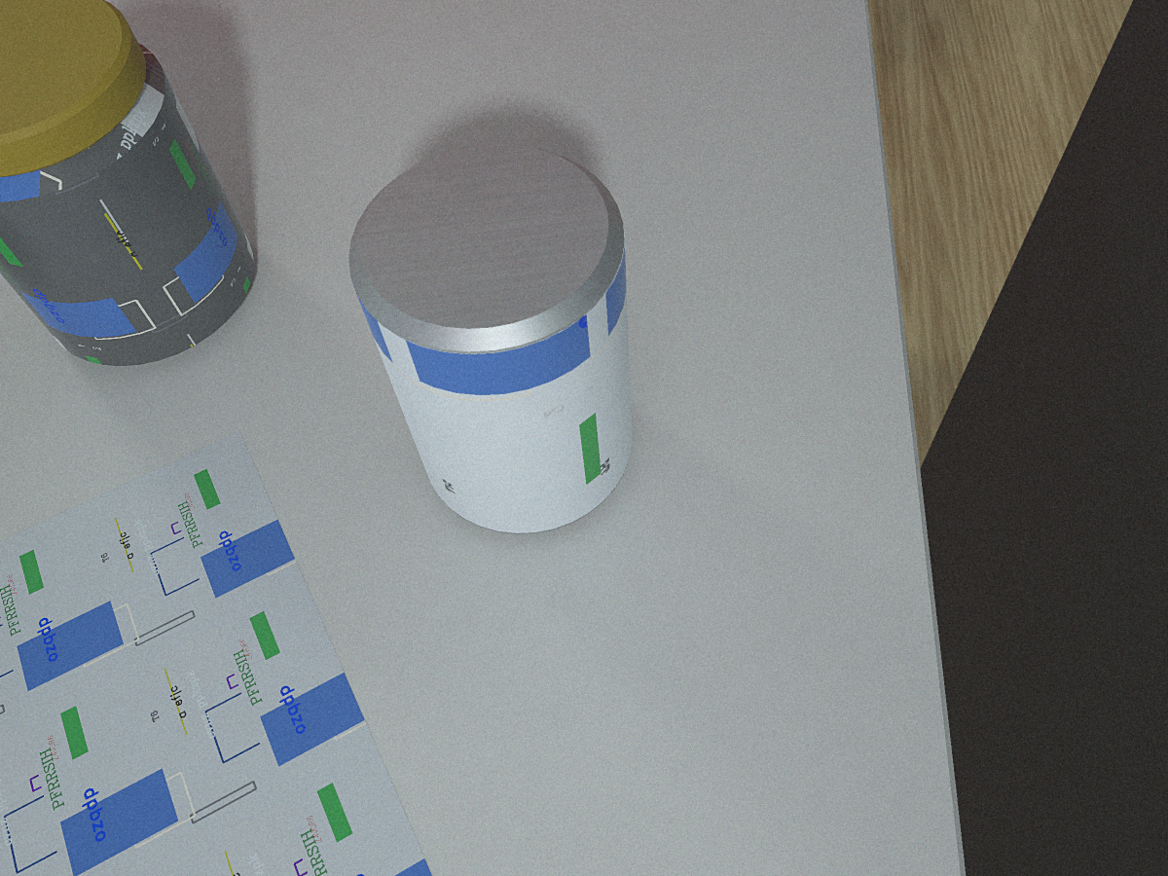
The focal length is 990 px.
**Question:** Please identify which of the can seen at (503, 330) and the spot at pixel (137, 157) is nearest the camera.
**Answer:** Weighing the can seen at (503, 330) against the spot at pixel (137, 157) for camera distance, the nearer is the can seen at (503, 330).

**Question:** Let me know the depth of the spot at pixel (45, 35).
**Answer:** The spot at pixel (45, 35) sits 315 mm from the camera.

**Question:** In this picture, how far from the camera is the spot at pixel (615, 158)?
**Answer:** The spot at pixel (615, 158) has a depth from the camera of 430 mm.

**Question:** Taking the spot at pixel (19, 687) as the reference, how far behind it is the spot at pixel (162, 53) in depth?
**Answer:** The depth gap between the spot at pixel (19, 687) and the farther spot at pixel (162, 53) is 169 mm.

